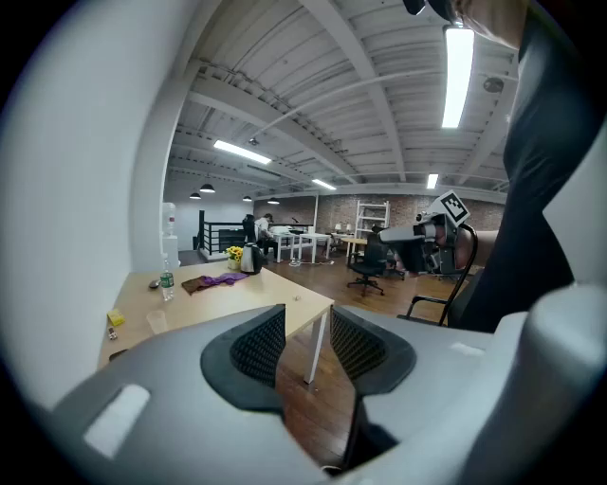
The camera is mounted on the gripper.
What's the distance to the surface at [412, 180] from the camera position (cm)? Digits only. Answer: 372.6
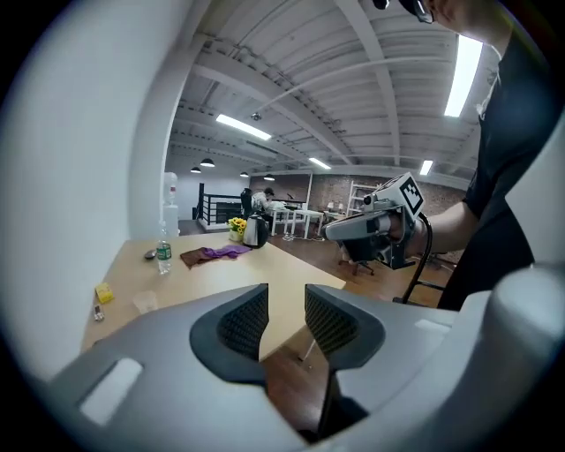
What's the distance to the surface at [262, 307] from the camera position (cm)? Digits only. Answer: 9.3
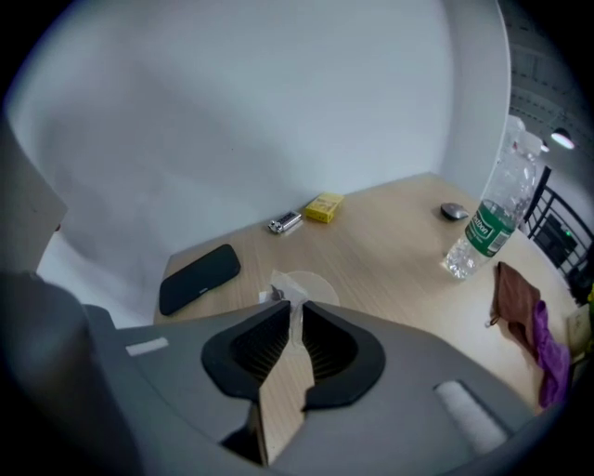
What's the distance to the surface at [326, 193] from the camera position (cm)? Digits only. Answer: 33.3
